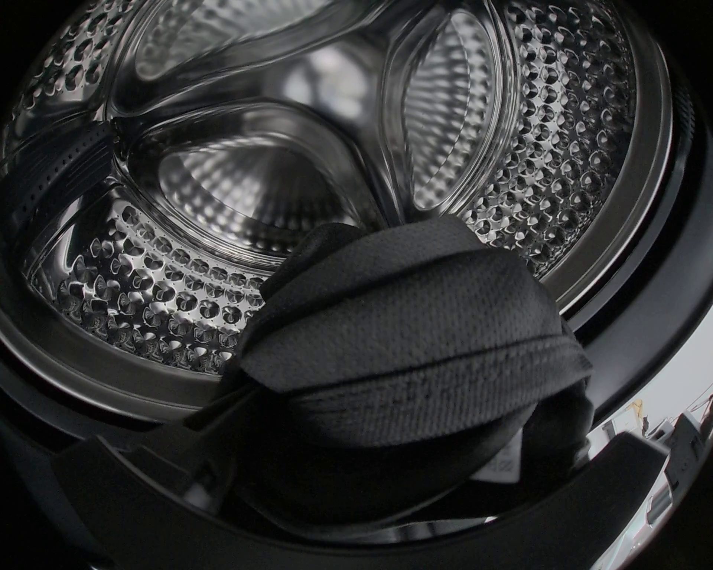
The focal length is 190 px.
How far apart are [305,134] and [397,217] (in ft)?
0.536

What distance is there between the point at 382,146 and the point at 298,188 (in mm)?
105

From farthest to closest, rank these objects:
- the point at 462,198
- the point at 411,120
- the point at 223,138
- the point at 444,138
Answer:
1. the point at 462,198
2. the point at 444,138
3. the point at 411,120
4. the point at 223,138

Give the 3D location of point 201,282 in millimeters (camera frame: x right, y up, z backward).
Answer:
(-183, 3, -192)

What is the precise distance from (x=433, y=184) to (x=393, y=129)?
112mm

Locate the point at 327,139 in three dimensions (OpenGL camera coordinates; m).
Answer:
(-0.029, 0.145, -0.164)

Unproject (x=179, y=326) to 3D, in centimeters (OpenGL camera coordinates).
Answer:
(-18.3, -4.3, -15.4)

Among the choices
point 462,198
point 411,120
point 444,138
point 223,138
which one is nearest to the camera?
point 223,138

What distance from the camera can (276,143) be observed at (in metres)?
0.156

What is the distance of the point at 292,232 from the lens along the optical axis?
0.795 ft

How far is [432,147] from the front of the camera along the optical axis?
205 mm

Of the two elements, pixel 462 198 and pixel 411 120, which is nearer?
pixel 411 120

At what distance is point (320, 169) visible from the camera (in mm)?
189

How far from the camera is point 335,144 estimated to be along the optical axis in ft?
0.555

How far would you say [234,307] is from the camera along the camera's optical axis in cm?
21.1

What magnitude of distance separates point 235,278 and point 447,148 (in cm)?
33.1

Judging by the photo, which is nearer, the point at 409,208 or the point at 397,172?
the point at 397,172

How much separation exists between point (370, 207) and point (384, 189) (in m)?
0.030

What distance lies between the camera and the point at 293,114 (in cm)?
13.7

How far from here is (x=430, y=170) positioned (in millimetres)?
231

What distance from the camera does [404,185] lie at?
0.233 metres

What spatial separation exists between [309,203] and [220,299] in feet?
0.521

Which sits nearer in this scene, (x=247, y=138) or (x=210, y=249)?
(x=247, y=138)
